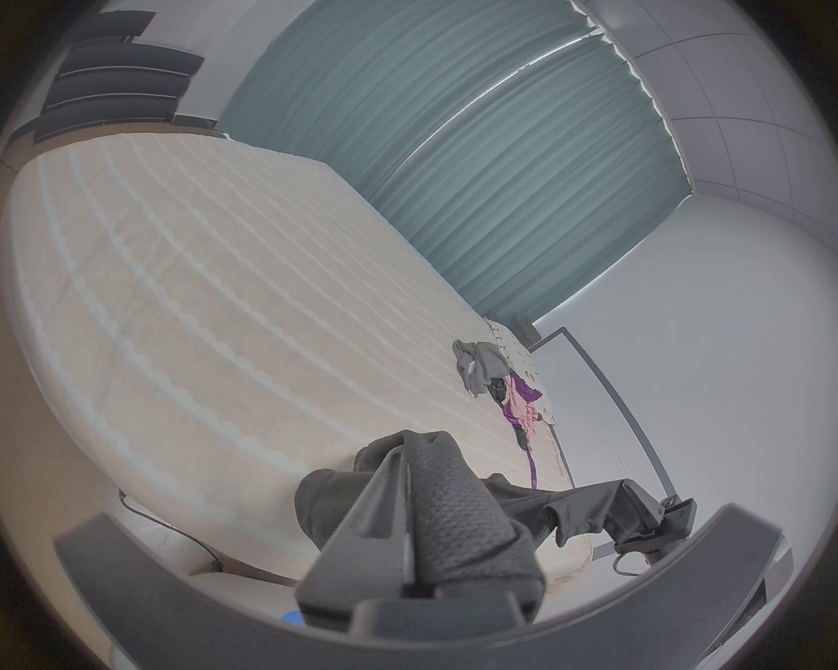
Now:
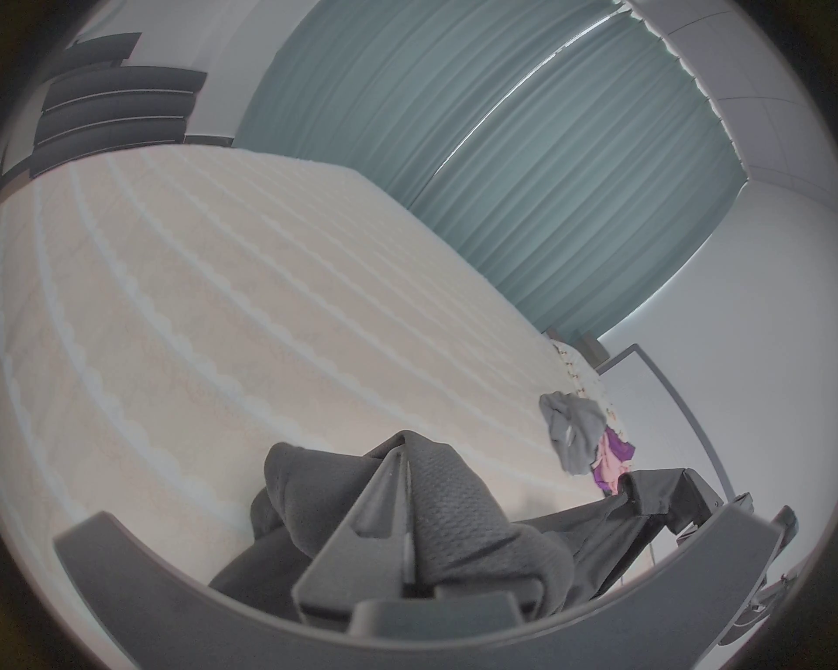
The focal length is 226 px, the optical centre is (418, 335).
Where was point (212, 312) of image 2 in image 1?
[250, 242]
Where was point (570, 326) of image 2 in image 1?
[508, 312]
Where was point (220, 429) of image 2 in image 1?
[257, 285]
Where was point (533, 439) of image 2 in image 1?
[438, 358]
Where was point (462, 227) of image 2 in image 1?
[415, 219]
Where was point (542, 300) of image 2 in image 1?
[482, 287]
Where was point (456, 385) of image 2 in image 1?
[381, 308]
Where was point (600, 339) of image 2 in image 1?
[534, 324]
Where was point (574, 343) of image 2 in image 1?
[510, 326]
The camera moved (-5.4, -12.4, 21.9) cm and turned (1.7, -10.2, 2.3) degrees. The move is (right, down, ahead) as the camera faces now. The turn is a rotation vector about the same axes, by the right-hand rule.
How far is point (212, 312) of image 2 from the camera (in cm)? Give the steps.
Match in image 1: (250, 242)
Lens distortion: too large to triangulate
Estimated depth ≈ 16.2 cm
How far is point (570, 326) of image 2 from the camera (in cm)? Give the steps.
Match in image 1: (508, 312)
Lens distortion: too large to triangulate
Estimated depth ≈ 152.9 cm
